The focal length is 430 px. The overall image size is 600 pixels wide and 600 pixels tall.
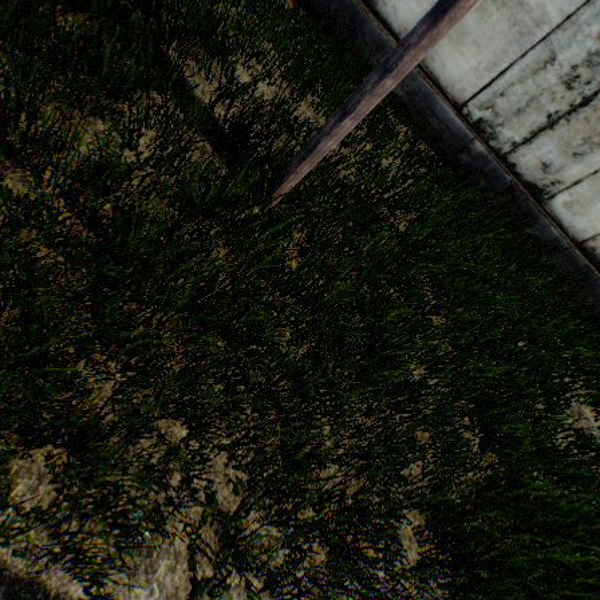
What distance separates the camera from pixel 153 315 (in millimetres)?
3473

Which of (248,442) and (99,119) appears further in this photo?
(99,119)

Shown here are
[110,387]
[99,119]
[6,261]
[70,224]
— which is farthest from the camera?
[99,119]

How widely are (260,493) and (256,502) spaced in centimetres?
31

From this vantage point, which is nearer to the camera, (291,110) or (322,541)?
(322,541)

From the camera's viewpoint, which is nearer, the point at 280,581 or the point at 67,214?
the point at 280,581

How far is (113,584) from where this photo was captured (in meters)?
2.89

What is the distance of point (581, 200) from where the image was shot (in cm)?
737

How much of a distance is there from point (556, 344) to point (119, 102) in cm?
742

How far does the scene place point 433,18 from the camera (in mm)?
2818

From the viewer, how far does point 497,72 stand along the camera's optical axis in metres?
6.50

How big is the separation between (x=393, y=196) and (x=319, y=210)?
1.59 meters

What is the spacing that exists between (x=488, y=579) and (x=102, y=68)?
5.80 m

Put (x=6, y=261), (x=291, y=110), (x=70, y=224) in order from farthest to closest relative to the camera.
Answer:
(x=291, y=110), (x=70, y=224), (x=6, y=261)

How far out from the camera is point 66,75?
392 centimetres

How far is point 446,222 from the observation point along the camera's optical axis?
6473 millimetres

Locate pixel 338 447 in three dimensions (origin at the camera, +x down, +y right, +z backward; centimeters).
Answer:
(130, 36, -394)

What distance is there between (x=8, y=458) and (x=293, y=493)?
6.10 ft

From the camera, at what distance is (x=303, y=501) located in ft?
11.3

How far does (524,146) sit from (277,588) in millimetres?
7428

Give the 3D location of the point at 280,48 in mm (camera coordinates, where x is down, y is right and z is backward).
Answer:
(-3510, -263, -5748)

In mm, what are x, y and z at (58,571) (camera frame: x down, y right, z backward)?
(1534, -1360, -2776)

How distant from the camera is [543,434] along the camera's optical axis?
18.3 feet
